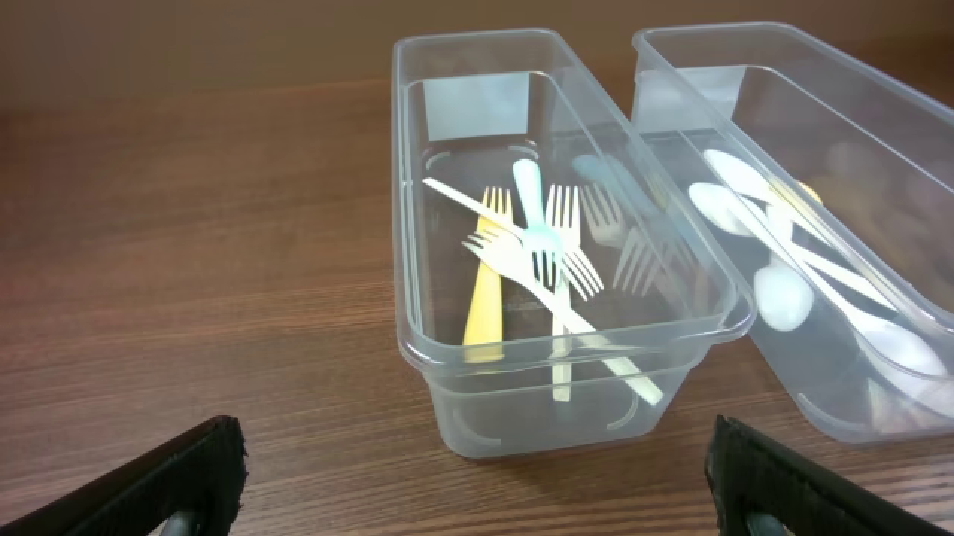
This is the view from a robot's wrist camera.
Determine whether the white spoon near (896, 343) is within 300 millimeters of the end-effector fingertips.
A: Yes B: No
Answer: A
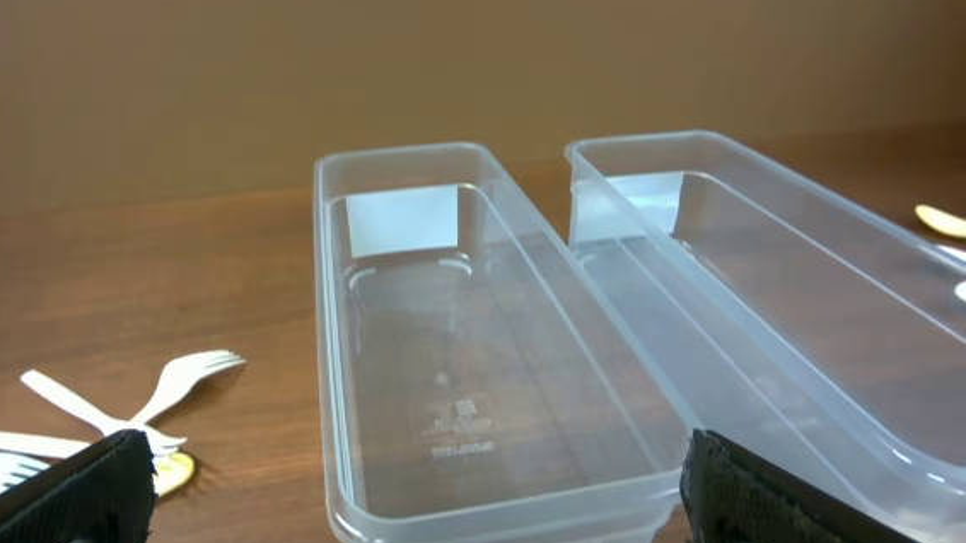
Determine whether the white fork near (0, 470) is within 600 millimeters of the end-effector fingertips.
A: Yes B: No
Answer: A
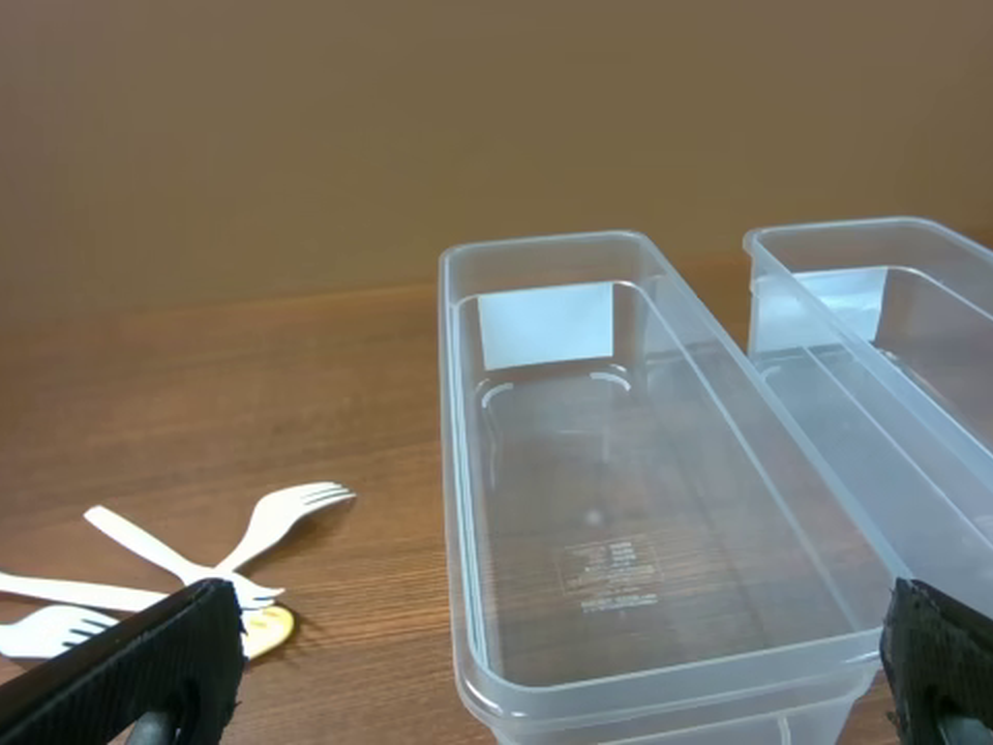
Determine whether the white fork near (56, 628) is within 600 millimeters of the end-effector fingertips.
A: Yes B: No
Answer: A
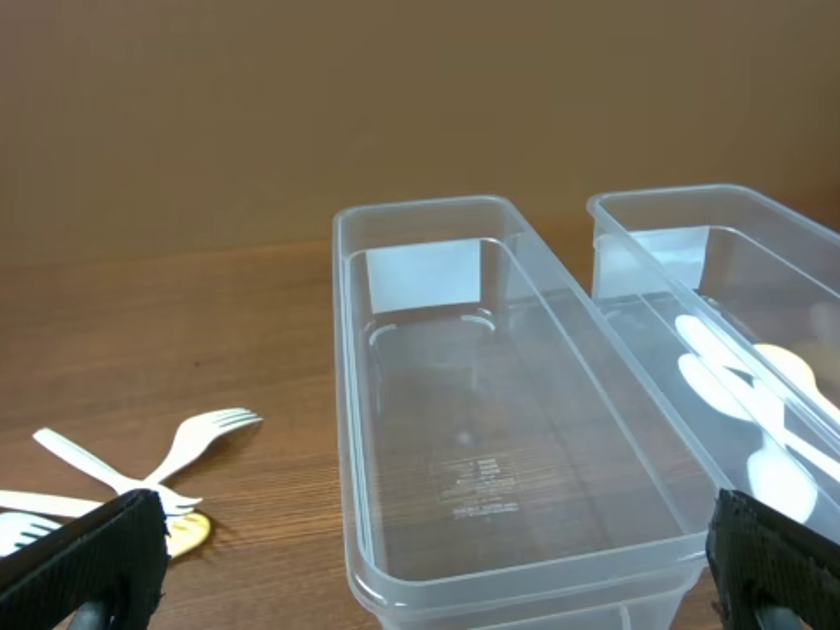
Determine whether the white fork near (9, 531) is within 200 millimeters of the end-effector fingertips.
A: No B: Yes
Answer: A
